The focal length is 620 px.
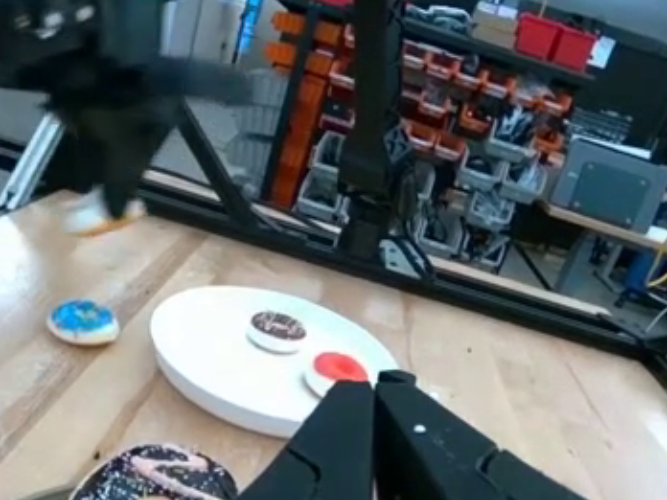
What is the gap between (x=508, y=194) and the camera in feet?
6.932

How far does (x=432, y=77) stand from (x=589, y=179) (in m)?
0.633

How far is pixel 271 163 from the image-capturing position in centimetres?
249.2

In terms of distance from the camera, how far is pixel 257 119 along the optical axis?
2514 millimetres

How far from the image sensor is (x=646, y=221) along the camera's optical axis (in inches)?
83.86

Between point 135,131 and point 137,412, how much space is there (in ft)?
0.556

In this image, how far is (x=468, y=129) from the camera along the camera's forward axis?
2189 mm

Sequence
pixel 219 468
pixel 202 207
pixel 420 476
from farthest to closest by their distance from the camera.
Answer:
1. pixel 202 207
2. pixel 219 468
3. pixel 420 476

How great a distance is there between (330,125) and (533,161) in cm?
76.1

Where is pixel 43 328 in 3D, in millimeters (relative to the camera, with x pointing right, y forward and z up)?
(-207, 429, -56)

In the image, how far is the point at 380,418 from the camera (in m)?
0.088

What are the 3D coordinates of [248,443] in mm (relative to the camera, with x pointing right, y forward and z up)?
(-53, 377, -121)

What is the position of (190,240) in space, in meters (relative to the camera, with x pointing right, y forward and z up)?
(-0.156, 0.672, 0.010)

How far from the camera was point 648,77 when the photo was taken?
3664 mm

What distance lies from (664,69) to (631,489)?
12.479 ft

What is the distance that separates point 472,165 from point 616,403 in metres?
1.704

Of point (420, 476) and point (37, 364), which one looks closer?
point (420, 476)

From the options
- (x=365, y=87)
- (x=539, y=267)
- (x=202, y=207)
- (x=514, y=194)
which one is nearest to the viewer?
(x=365, y=87)

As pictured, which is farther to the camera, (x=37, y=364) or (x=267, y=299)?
(x=267, y=299)

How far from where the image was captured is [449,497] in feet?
0.207

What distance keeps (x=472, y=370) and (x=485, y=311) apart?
16.1cm

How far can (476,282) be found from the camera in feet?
2.546

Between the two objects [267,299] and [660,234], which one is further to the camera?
[660,234]
